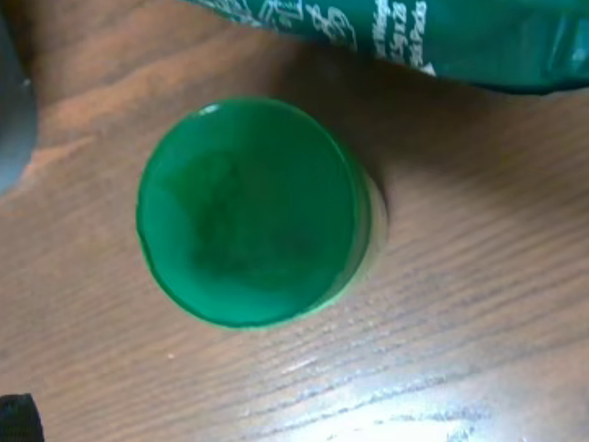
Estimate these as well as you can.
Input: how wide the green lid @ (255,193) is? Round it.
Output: 7 cm
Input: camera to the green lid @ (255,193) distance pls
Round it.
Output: 15 cm
